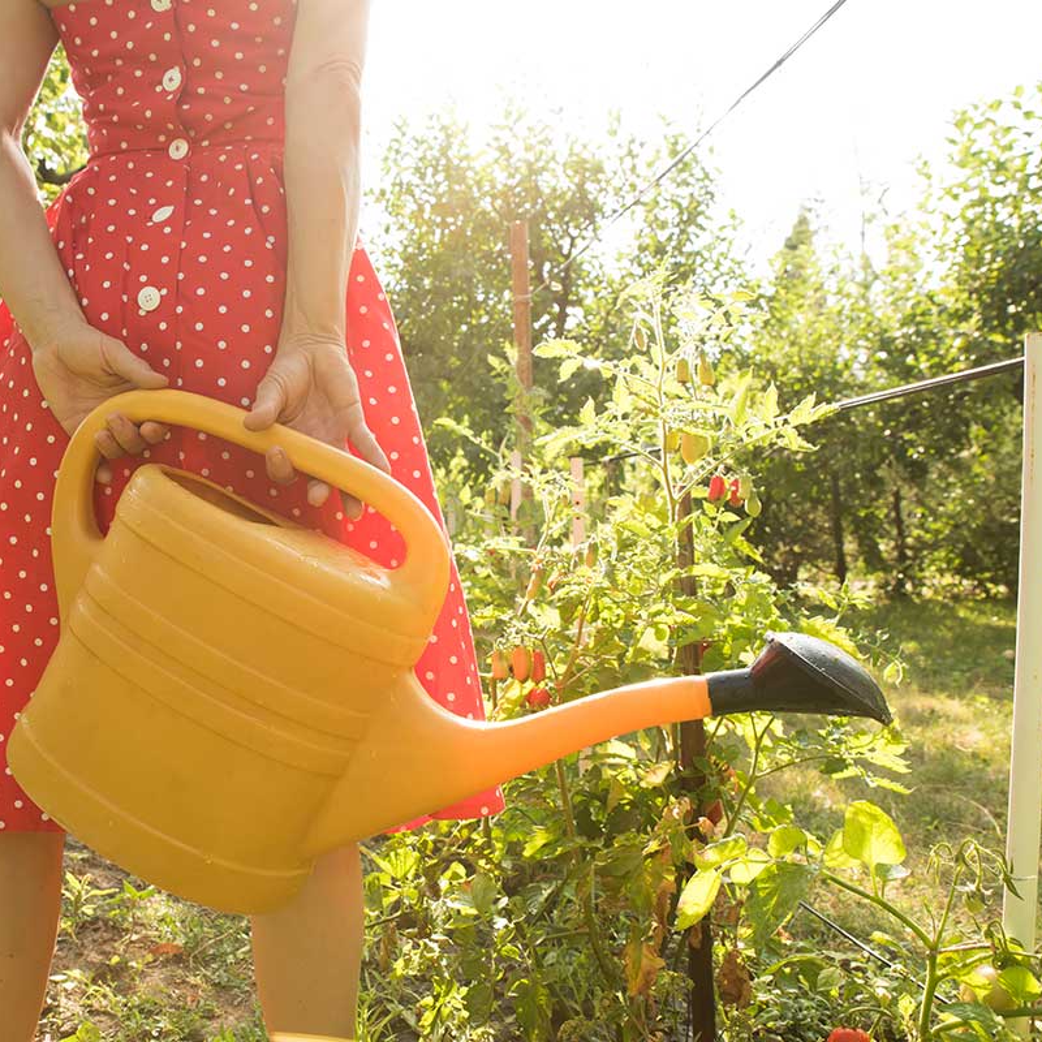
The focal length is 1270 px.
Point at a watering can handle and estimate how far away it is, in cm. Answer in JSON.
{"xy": [231, 427], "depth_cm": 100.1}
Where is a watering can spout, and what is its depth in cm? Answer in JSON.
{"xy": [504, 750], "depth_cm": 100.0}
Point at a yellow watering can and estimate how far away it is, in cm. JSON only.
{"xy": [291, 676], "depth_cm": 93.8}
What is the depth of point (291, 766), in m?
0.956
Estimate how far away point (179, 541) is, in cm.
95.0
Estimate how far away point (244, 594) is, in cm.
93.2
